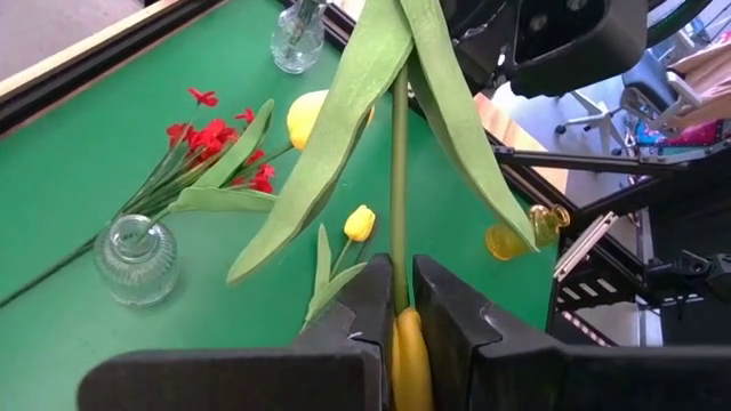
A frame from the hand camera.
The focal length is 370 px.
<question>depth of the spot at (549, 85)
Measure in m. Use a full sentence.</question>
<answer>The spot at (549, 85) sits 0.182 meters from the camera.</answer>
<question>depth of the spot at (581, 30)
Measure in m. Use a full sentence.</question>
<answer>The spot at (581, 30) sits 0.160 meters from the camera.</answer>
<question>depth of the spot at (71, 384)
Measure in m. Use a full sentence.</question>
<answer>The spot at (71, 384) sits 0.317 meters from the camera.</answer>
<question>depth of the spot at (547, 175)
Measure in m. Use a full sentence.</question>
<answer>The spot at (547, 175) sits 0.772 meters from the camera.</answer>
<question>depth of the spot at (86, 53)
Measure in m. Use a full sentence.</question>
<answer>The spot at (86, 53) sits 0.420 meters from the camera.</answer>
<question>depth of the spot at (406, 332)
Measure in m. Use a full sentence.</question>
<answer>The spot at (406, 332) sits 0.085 meters from the camera.</answer>
